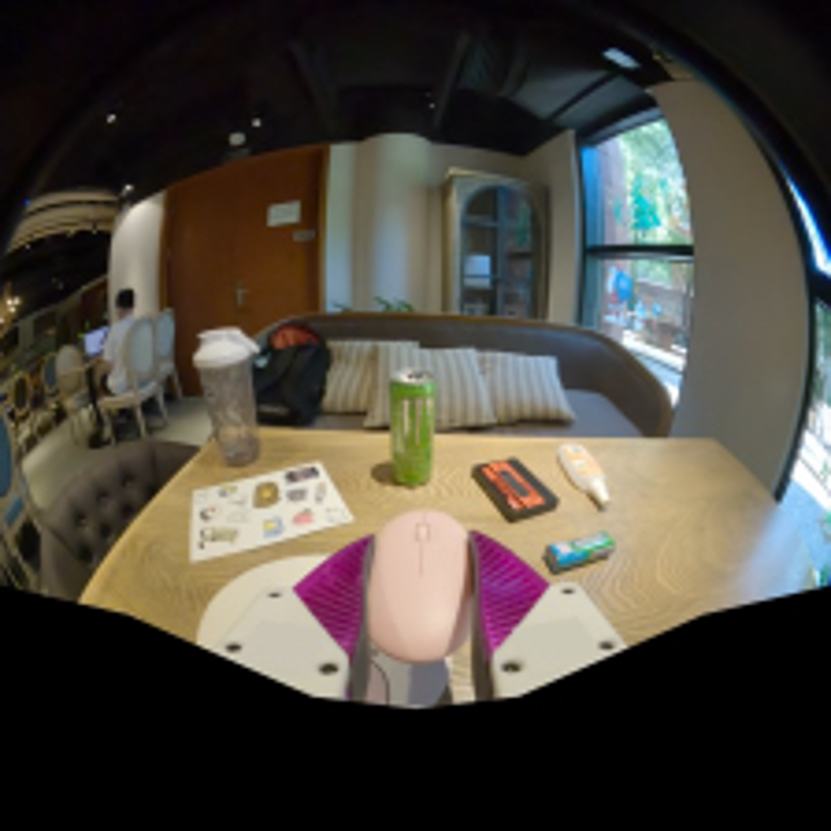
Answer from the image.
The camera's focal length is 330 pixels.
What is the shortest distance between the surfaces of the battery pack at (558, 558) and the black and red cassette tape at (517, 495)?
2.6 inches
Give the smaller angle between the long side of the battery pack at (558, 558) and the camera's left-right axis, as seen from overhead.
6°
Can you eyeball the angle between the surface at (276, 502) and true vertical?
89°
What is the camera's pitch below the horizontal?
24°
